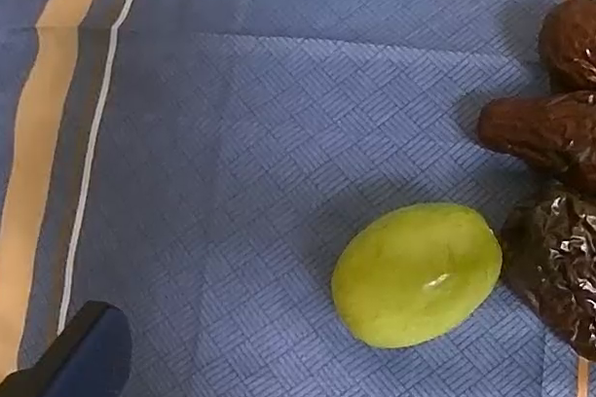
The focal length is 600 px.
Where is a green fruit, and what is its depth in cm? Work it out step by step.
Location: (415, 270)
Edge pixels: (342, 321), (487, 225)
Apparent size = √((487 - 342)² + (321 - 225)²) = 174 px
Actual size ≈ 4.9 cm
Distance from the camera = focal length × actual size / apparent size = 600 × 4.9 / 174 = 16.9 cm
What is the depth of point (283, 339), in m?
0.186
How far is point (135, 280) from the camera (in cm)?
20.1
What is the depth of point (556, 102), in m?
0.177
